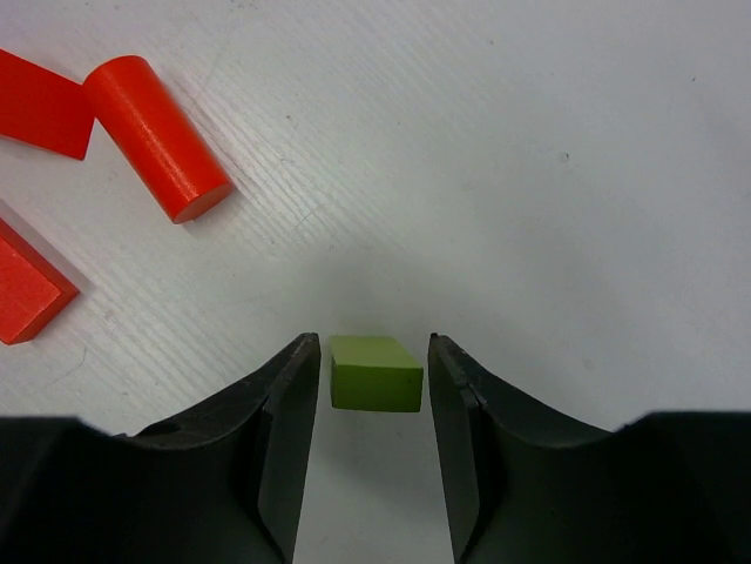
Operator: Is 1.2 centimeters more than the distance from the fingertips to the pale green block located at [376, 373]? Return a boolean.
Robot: false
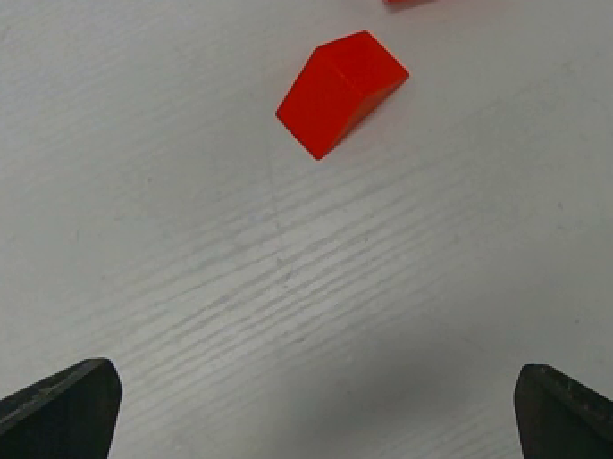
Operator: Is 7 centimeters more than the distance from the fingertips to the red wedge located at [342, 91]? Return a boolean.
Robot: false
